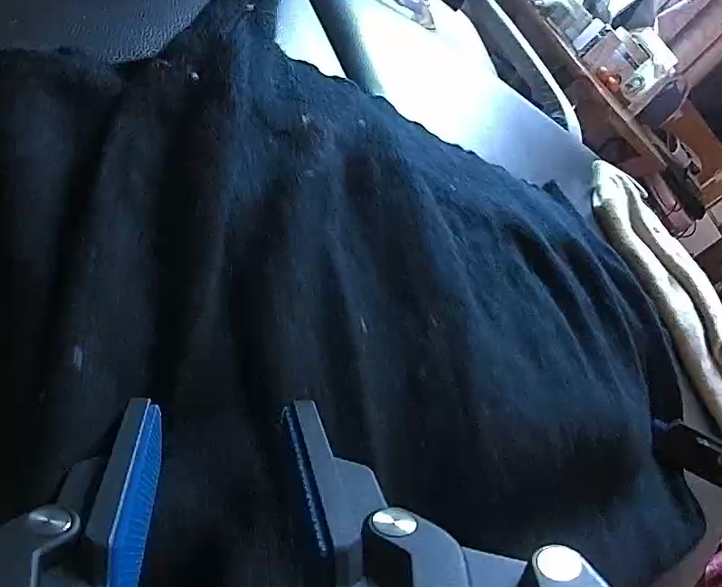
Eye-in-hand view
The distance from the camera to the spot at (660, 173) is 1.69 m.
From where the picture was taken, the spot at (438, 273) is about 0.19 m away.
Between the spot at (361, 21) and the spot at (339, 405), the nearer to the camera turns out to be the spot at (339, 405).
In camera coordinates, the spot at (326, 198) has a depth of 0.17 m.
The vector from the spot at (326, 198) to the spot at (339, 405) has a length of 0.07 m.
The range from the camera to the spot at (555, 534) is 0.19 m.
The z-distance from the camera to the spot at (399, 403) is 0.16 m.
